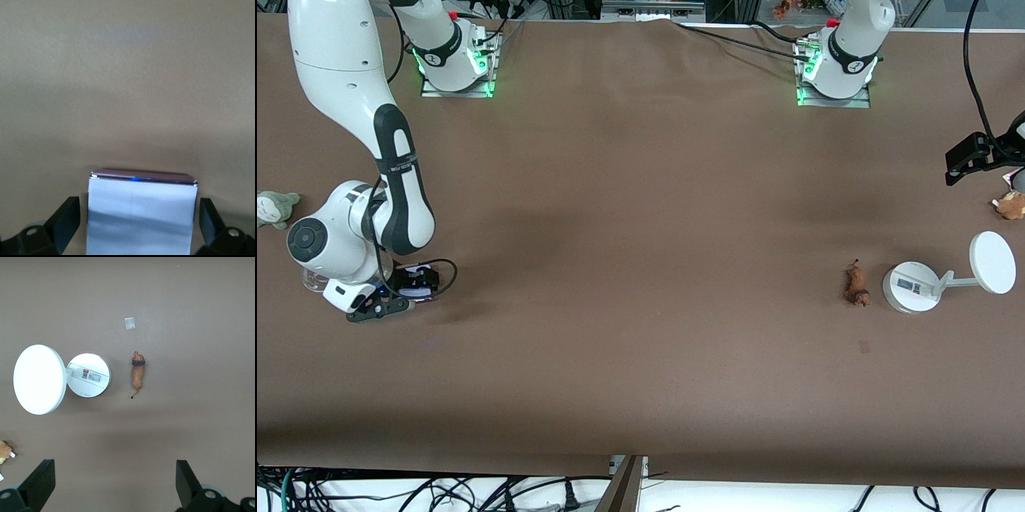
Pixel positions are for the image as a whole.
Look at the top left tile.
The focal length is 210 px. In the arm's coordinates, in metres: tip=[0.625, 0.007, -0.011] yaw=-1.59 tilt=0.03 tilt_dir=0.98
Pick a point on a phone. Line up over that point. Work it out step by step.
Phone: at (140, 212)
Spot straight below the gripper: (141, 203)
Offset right in the picture ~ 0.001 m
Offset up in the picture ~ 0.004 m
Picture right, in the arm's axes = (cos(yaw), sin(yaw)) = (cos(-1.59), sin(-1.59)) = (-0.019, -1.000)
Picture up, in the arm's axes = (-sin(yaw), cos(yaw)) = (1.000, -0.019)
Move = offset right * picture right + offset up * picture up = 0.001 * (-0.019, -1.000) + 0.004 * (1.000, -0.019) = (0.004, -0.001) m
New position = tip + move = (0.625, 0.007) + (0.004, -0.001) = (0.629, 0.006) m
Length of the move = sqrt(0.004**2 + (-0.001)**2) = 0.004 m
Lined up already (within 0.02 m)? 0.004 < 0.02, so yes
